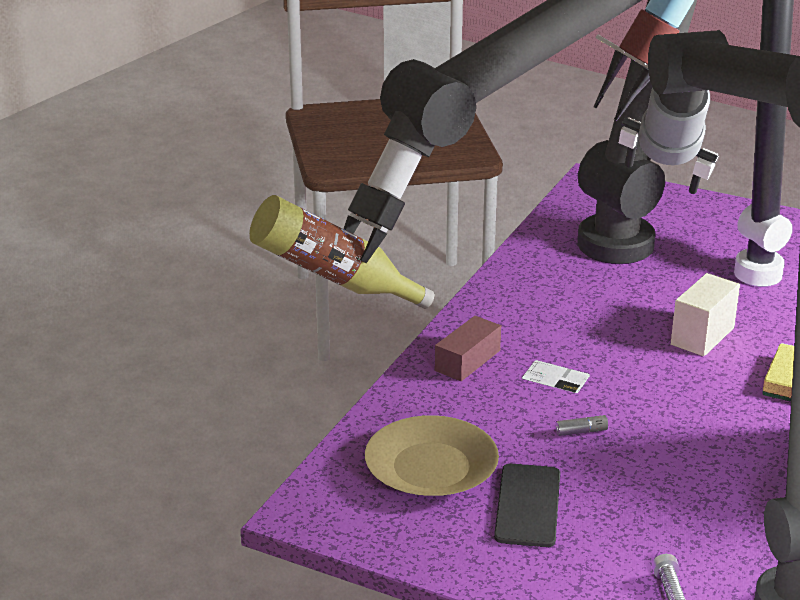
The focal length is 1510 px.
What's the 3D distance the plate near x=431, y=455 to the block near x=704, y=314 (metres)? ~0.48 metres
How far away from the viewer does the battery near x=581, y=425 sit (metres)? ~2.07 metres
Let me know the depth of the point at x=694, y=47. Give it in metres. ~1.77 metres
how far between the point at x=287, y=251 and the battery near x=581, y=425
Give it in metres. ~0.48 metres
